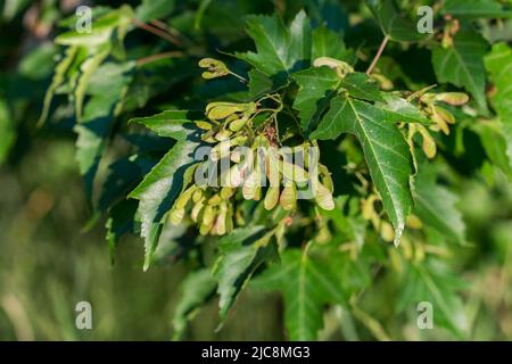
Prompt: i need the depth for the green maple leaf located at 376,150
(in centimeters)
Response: About 45.3 centimeters.

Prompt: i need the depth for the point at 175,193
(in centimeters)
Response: About 46.0 centimeters.

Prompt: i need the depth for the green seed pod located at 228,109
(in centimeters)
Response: About 43.9 centimeters.

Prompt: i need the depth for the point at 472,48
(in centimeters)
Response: About 53.8 centimeters.

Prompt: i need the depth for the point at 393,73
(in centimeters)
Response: About 54.4 centimeters.

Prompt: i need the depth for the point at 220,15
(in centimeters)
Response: About 62.5 centimeters.

